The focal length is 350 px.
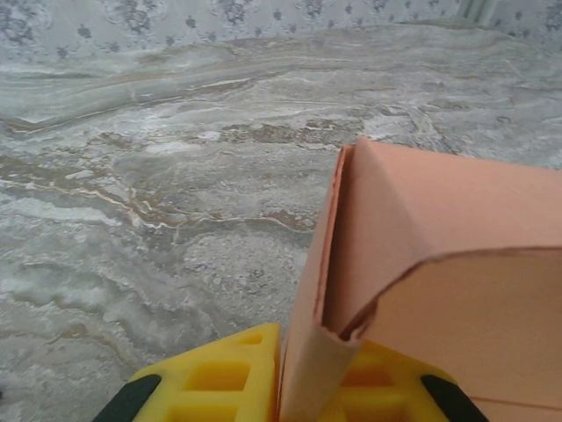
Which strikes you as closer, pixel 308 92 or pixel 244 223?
pixel 244 223

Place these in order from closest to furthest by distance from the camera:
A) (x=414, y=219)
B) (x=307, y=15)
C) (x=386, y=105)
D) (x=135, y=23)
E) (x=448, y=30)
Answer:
(x=414, y=219) → (x=386, y=105) → (x=135, y=23) → (x=307, y=15) → (x=448, y=30)

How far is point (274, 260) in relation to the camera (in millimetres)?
187

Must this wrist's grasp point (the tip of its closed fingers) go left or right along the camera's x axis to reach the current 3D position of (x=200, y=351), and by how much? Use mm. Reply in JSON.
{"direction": "left", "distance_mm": 19}

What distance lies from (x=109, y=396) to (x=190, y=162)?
15.2cm

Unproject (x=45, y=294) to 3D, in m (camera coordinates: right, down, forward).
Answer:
(-0.115, 0.040, 0.164)

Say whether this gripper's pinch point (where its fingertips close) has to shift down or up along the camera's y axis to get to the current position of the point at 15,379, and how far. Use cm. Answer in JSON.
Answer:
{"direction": "down", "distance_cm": 3.2}

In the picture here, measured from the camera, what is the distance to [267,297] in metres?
0.170

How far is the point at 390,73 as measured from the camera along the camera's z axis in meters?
0.376

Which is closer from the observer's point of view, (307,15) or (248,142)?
(248,142)

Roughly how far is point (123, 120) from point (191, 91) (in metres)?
0.070

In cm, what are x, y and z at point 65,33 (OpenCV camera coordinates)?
(-23.2, -18.7, 35.9)

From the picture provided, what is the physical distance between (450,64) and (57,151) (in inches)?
16.33

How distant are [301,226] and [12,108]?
26.0 centimetres

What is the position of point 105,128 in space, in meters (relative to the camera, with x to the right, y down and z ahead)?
(-0.139, -0.064, 0.265)

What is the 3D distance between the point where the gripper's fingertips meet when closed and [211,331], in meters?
0.075

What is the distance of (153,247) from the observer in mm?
188

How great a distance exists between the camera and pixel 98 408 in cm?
13.1

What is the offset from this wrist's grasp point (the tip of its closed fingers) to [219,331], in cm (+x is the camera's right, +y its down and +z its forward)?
(-3.1, 1.9, 6.3)

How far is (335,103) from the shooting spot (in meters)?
0.319

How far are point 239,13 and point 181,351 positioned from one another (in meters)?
0.415

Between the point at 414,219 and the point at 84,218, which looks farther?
the point at 84,218

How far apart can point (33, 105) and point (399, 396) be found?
34.3cm

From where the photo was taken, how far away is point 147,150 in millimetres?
249

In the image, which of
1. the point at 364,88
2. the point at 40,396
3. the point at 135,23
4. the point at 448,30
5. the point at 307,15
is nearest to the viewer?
the point at 40,396

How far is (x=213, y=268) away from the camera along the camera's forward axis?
0.180 metres

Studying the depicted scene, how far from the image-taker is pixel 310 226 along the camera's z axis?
206 millimetres
